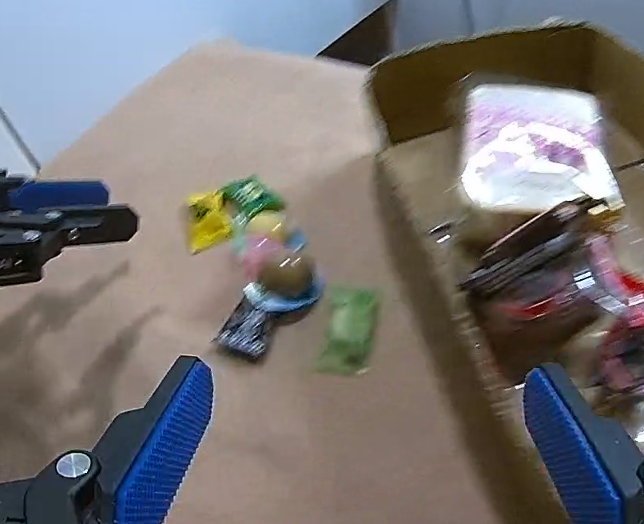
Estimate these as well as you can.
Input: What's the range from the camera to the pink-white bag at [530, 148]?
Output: about 9 inches
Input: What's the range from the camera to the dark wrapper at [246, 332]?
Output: about 10 inches
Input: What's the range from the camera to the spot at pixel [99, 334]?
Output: about 11 inches
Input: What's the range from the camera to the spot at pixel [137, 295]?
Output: about 11 inches
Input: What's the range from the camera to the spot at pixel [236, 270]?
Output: about 11 inches
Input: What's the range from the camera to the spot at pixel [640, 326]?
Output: about 7 inches
